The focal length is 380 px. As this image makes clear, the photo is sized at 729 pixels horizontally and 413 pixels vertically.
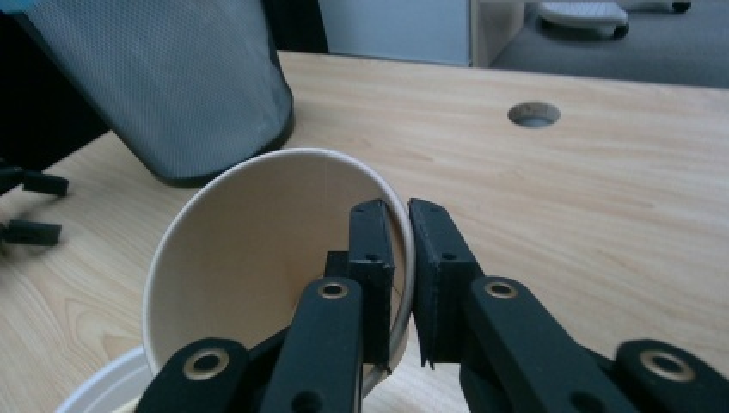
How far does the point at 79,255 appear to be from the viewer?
0.369 meters

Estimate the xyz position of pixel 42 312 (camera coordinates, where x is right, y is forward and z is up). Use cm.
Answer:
(-28.1, 32.5, -9.3)

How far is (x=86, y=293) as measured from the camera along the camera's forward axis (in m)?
0.330

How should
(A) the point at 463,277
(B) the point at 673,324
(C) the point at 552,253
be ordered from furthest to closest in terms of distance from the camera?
(C) the point at 552,253
(B) the point at 673,324
(A) the point at 463,277

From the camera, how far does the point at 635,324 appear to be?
221mm

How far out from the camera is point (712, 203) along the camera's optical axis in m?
0.269

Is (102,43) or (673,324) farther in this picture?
(102,43)

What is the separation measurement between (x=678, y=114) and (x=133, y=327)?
1.673 ft

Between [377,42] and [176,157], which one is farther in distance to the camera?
[377,42]

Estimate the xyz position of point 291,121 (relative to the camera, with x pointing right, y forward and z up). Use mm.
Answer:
(-87, 452, 103)

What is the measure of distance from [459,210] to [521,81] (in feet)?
0.737

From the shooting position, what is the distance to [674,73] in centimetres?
138.7

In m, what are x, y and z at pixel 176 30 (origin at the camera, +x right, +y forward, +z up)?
(-0.156, 0.309, 0.147)

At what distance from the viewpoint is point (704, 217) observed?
0.863ft

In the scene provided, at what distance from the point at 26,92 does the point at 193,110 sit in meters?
1.072

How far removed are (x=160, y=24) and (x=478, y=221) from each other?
0.991 ft

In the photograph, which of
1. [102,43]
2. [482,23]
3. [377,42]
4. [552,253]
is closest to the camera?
[552,253]

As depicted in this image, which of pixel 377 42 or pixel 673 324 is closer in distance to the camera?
pixel 673 324

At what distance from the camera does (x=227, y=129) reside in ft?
1.276

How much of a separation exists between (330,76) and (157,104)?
270mm

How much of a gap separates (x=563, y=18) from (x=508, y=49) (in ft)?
0.868

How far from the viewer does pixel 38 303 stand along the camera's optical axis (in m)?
0.332

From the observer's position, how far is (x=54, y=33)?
0.964 ft
